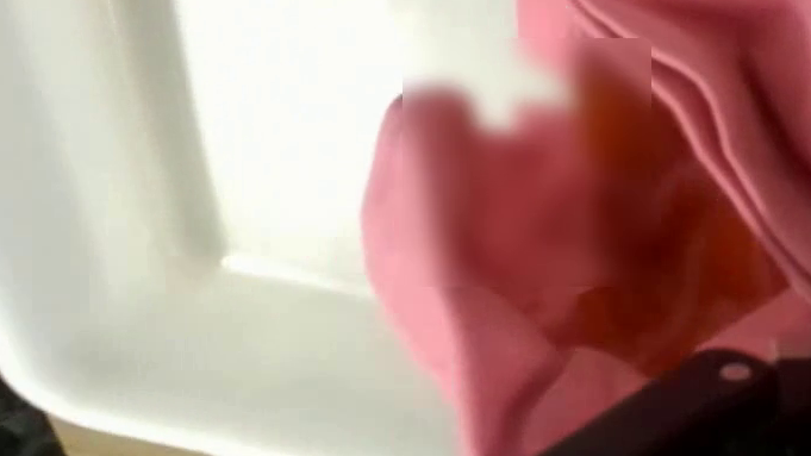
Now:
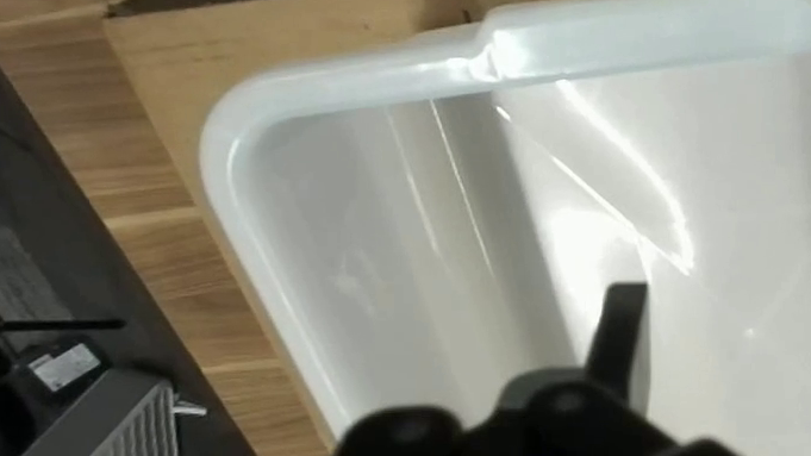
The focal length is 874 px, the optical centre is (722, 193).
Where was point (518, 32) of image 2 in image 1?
out of view
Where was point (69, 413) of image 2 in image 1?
out of view
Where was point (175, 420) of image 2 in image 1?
out of view
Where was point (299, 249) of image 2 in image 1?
out of view
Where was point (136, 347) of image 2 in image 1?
out of view
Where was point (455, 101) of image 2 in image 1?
out of view
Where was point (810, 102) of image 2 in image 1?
out of view
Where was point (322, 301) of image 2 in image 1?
out of view
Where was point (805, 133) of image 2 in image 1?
out of view
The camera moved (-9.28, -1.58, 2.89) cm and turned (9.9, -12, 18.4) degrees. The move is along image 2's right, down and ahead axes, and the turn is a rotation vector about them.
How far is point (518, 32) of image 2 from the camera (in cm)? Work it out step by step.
In image 1: out of view, so can't triangulate
Depth by eye ≈ 21.5 cm
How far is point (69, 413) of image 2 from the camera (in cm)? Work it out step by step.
In image 1: out of view, so can't triangulate
Depth by eye ≈ 187.7 cm
